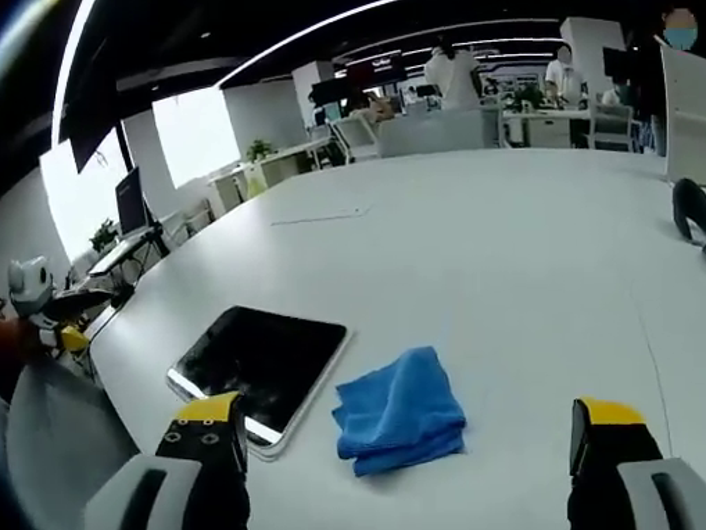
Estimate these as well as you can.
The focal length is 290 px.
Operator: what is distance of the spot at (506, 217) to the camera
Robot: 17.6in
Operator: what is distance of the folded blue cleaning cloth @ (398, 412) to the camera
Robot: 7.2in
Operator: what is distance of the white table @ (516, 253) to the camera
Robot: 13.7in
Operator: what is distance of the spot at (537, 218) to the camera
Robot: 16.4in
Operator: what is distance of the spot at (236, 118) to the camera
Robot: 197.5in
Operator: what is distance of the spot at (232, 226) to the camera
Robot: 35.8in
